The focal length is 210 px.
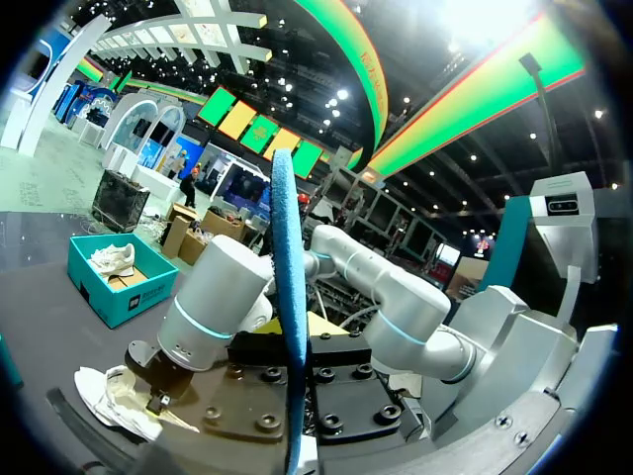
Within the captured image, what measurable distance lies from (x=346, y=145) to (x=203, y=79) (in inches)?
238.63

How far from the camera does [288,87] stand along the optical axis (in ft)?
17.678

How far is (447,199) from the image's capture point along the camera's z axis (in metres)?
6.328

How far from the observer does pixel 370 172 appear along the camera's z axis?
6.438 m

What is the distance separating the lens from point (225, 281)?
0.754 feet

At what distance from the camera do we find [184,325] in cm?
21.2

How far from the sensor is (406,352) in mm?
296

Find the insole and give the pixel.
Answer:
[285,298]

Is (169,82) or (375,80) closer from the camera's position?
(375,80)

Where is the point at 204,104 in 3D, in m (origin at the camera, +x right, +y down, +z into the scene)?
(-3.710, -4.670, 5.627)

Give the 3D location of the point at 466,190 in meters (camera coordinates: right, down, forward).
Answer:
(5.135, -1.515, 5.330)

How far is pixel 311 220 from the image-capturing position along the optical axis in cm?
238.3

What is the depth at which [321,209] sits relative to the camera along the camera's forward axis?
2.706m

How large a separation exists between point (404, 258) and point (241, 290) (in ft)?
9.015

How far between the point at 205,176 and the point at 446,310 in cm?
738.2

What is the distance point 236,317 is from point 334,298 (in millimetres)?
2301

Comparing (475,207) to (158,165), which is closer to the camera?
(158,165)

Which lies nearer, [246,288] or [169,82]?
[246,288]
